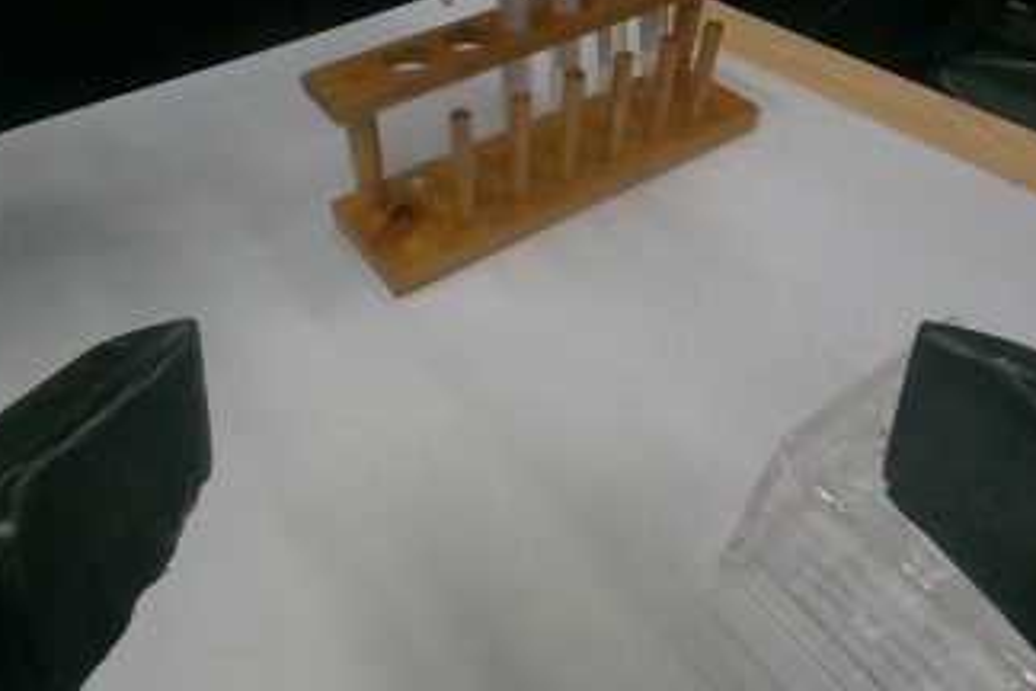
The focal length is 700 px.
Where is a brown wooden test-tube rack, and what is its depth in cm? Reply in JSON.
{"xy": [433, 219], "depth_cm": 33.5}
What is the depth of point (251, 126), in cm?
42.6
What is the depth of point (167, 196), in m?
0.379
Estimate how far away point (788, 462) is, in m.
0.177
